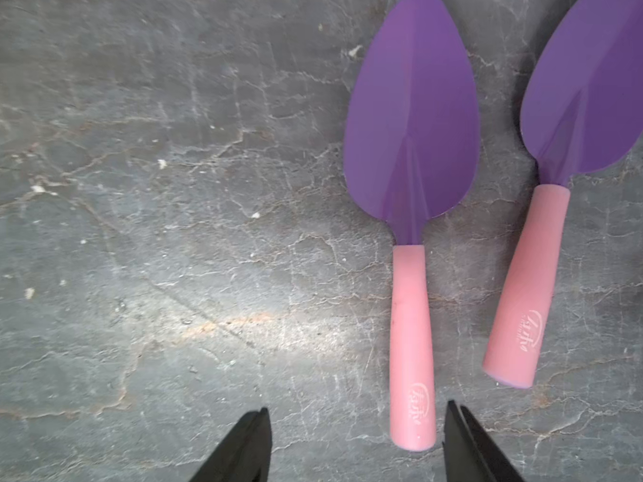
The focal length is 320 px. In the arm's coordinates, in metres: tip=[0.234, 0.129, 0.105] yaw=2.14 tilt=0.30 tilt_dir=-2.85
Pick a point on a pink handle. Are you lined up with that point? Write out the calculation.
Pink handle: at (410, 335)
Spot straight below the gripper: (339, 315)
Offset right in the image ~ 0.037 m
Offset up in the image ~ -0.001 m
Image right, in the arm's axes = (cos(yaw), sin(yaw)) = (cos(2.14), sin(2.14)) = (-0.539, 0.842)
Image up, in the arm's axes = (-sin(yaw), cos(yaw)) = (-0.842, -0.539)
Move = offset right * image right + offset up * image up = 0.037 * (-0.539, 0.842) + (-0.001) * (-0.842, -0.539) = (-0.019, 0.032) m
Target = tip + move = (0.234, 0.129) + (-0.019, 0.032) = (0.215, 0.161) m
Length of the move = sqrt((-0.019)**2 + 0.032**2) = 0.037 m
Lined up (within 0.02 m)? 0.037 >= 0.02, so no
